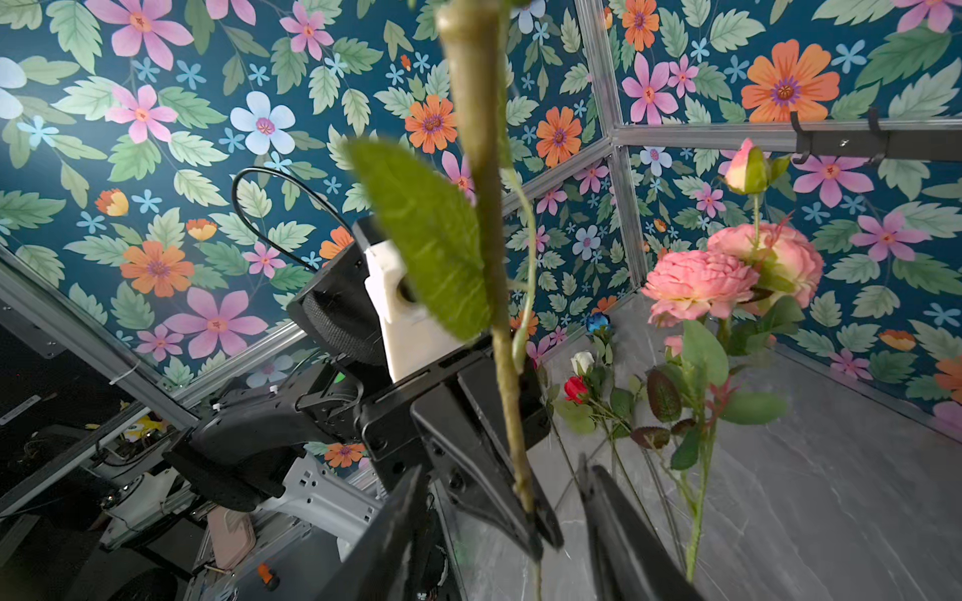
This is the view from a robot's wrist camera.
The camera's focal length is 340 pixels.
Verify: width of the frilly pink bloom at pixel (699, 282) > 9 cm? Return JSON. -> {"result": false}
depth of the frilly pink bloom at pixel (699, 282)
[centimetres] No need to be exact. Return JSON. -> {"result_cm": 23}
